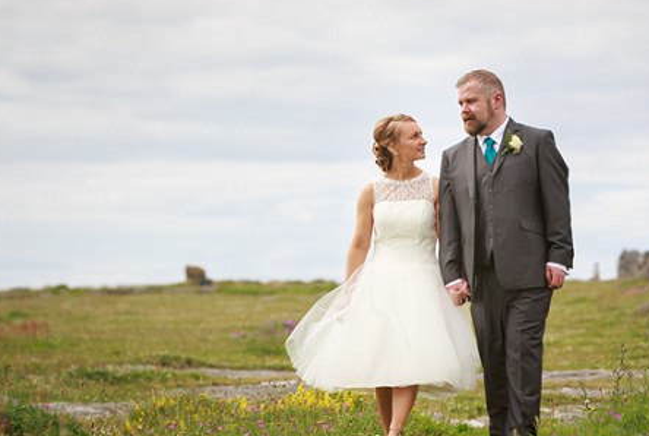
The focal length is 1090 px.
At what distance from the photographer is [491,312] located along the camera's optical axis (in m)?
9.41

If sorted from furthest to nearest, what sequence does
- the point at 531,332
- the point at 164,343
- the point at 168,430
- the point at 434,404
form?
the point at 164,343, the point at 434,404, the point at 168,430, the point at 531,332

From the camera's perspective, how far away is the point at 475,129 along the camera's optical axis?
935cm

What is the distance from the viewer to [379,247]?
9858mm

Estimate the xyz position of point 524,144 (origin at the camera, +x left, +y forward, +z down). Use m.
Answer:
(-1.66, 9.24, -0.61)

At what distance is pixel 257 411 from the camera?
39.2ft

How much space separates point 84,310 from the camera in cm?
3654

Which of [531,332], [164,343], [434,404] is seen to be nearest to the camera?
[531,332]

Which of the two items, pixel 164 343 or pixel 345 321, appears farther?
pixel 164 343

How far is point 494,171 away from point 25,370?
11.9m

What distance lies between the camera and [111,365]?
65.0ft

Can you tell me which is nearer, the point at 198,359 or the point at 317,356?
the point at 317,356

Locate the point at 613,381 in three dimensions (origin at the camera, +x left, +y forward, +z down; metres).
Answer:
(-3.84, 14.85, 2.18)

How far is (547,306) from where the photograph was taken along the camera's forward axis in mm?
9406

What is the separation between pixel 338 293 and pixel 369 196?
102 centimetres

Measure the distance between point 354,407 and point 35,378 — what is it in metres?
6.81

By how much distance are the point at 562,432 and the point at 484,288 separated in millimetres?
1372

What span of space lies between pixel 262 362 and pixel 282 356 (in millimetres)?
1277

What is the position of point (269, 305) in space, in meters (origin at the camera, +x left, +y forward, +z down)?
(1.87, 37.24, 2.97)

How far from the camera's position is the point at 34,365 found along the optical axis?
771 inches

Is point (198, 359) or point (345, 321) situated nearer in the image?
point (345, 321)

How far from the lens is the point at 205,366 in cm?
2016

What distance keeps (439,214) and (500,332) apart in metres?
1.19
